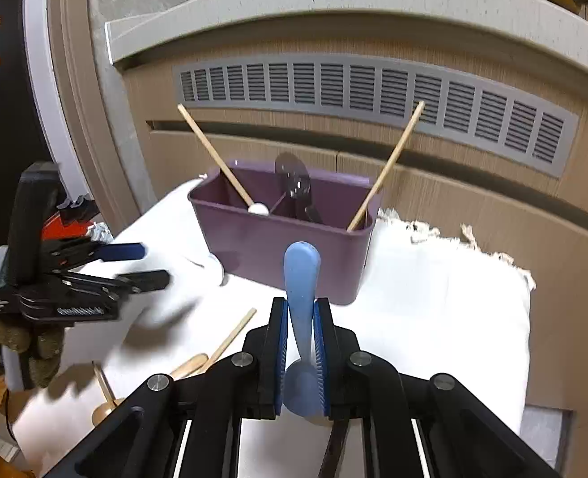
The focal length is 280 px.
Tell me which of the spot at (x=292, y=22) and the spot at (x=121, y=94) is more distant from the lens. the spot at (x=121, y=94)
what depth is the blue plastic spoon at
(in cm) 11.9 cm
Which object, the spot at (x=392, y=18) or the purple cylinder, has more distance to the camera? I can't spot any purple cylinder.
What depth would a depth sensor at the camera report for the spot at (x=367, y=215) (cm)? 23.5 cm
